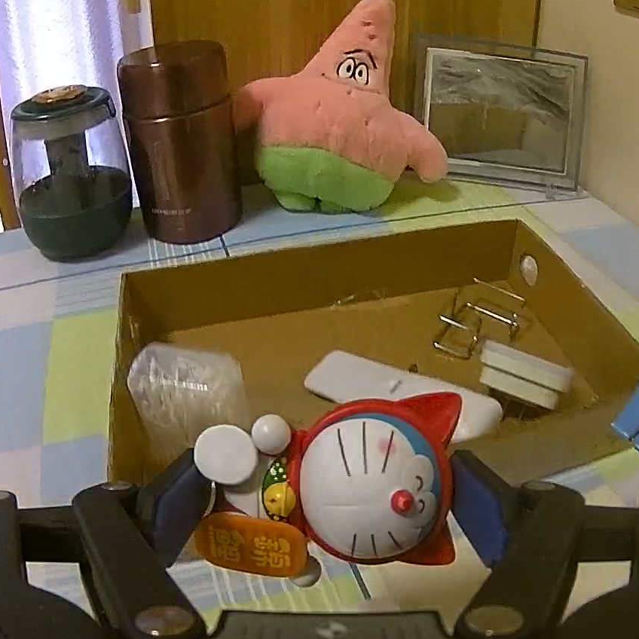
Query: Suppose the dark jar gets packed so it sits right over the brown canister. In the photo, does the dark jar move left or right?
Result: right
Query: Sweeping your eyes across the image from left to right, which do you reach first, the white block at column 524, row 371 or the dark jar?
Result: the dark jar
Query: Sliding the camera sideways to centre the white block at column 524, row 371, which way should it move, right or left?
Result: right
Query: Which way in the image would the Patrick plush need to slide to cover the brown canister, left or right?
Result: left
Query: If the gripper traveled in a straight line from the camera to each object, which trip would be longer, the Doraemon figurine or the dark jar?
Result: the dark jar
